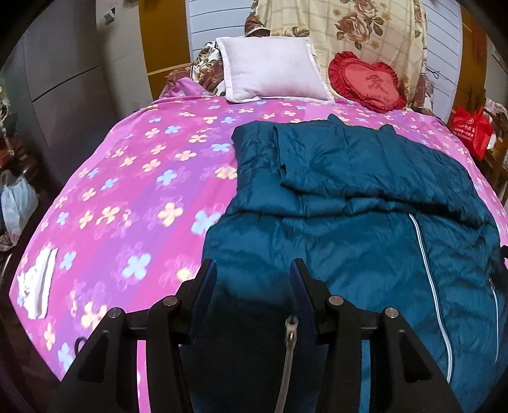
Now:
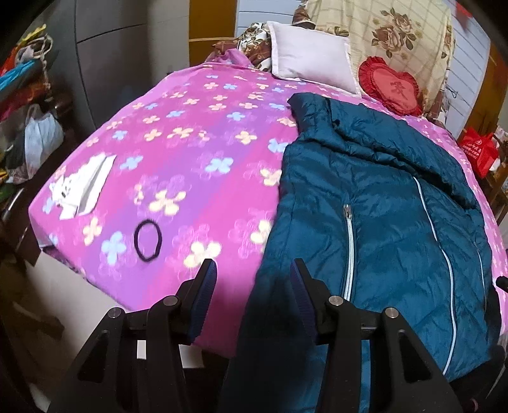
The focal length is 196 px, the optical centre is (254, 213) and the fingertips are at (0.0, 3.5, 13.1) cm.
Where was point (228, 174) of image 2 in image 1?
[143, 281]
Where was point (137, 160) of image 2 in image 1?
[72, 257]
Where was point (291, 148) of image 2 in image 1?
[213, 234]
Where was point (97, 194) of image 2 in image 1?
[47, 297]
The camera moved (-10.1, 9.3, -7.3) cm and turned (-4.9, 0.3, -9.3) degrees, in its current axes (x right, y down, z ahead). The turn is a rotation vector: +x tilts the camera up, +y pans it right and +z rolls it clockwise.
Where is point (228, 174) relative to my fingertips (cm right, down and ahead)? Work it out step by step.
Same point in image 1: (143, 281)
Lens distortion: too large to triangulate
Depth by eye ≈ 26.5 cm
Right of the camera ≈ -3.6 cm
Down from the camera ≈ -5.4 cm
From the fingertips = (right, down, depth) − fingertips = (-3.6, -5.4, 26.5) − (0.0, 3.5, 13.1) = (-3.6, -8.9, 13.4) cm
Is that point where the fingertips would close? no
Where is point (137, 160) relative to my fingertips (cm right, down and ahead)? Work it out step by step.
Same point in image 1: (72, 257)
Lens distortion: too large to triangulate
Depth by eye ≈ 27.3 cm
Right of the camera ≈ -19.2 cm
Down from the camera ≈ -8.7 cm
From the fingertips = (right, down, depth) − fingertips = (-19.2, -8.7, 27.3) − (0.0, 3.5, 13.1) = (-19.2, -12.2, 14.2) cm
Is that point where the fingertips would close? no
